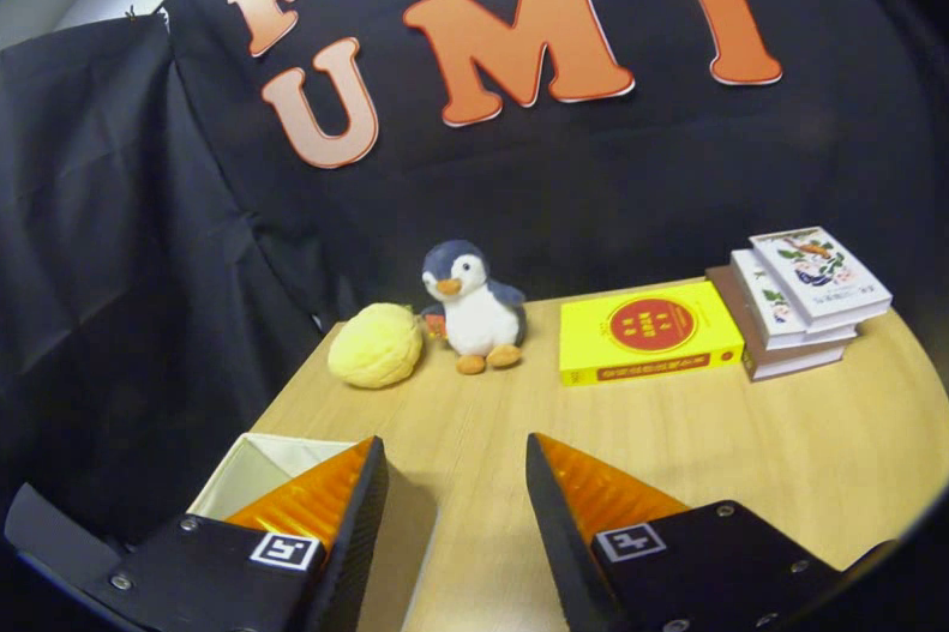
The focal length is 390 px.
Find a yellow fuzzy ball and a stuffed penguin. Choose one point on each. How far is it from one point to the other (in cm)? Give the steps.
Yellow fuzzy ball: at (376, 345), depth ≈ 61.2 cm
Stuffed penguin: at (475, 308), depth ≈ 59.7 cm
Gap across the image ≈ 17.1 cm
Depth gap = 61.2 - 59.7 = 1.5 cm
Straight-line distance = sqrt(gap across the image^2 + depth gap^2) = sqrt(17.1^2 + 1.5^2) = 17.2 cm
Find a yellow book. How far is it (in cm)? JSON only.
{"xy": [648, 332], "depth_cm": 51.4}
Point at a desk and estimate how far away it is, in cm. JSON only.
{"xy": [724, 446], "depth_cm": 33.4}
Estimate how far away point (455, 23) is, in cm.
59.4
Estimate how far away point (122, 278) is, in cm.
79.3
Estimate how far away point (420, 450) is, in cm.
50.0
